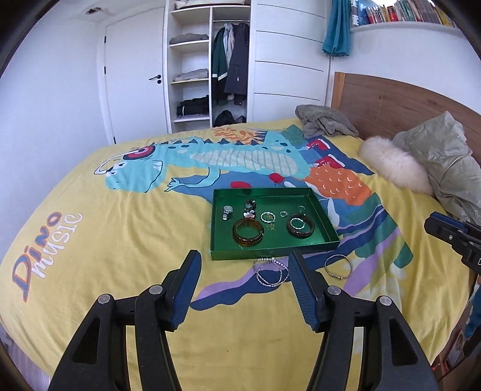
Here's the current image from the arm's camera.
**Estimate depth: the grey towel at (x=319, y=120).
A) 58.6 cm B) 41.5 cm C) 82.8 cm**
C

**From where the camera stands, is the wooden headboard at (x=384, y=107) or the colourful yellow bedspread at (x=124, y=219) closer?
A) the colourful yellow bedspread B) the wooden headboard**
A

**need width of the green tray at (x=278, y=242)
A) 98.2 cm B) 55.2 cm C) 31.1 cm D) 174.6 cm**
C

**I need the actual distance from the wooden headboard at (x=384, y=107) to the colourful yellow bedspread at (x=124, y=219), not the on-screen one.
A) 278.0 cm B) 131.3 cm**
B

